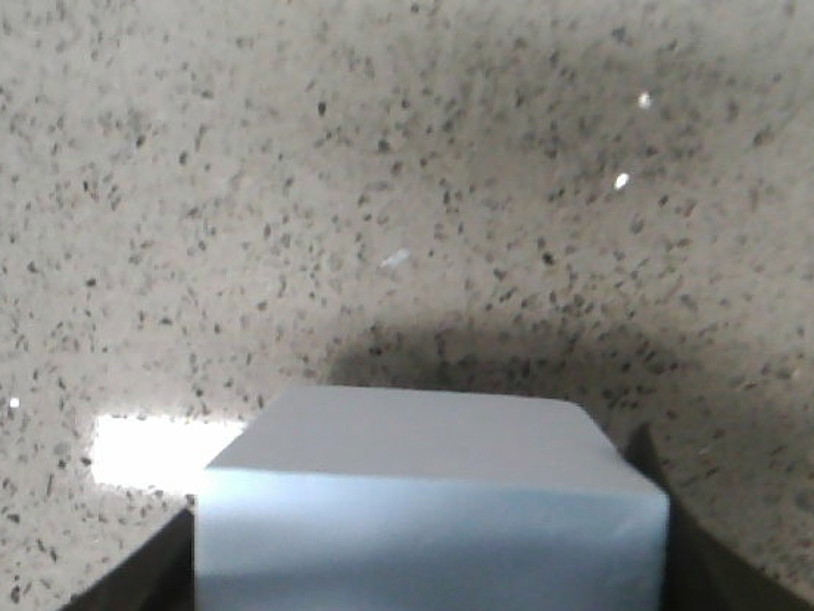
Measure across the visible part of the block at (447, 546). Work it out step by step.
Physical span ≈ 5.7 cm
Endpoints: (196, 546), (664, 546)
Span in pixels = 664 − 196 = 468 px
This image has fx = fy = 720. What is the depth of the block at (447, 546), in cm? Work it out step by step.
Depth = focal length × physical span ÷ span in pixels = 720 × 5.7 ÷ 468 = 8.8 cm
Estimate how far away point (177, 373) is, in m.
0.17
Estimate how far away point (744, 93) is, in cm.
16.0
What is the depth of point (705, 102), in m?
0.16
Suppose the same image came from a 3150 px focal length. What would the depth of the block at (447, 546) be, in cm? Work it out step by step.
Depth = focal length × physical span ÷ span in pixels = 3150 × 5.7 ÷ 468 = 38.4 cm
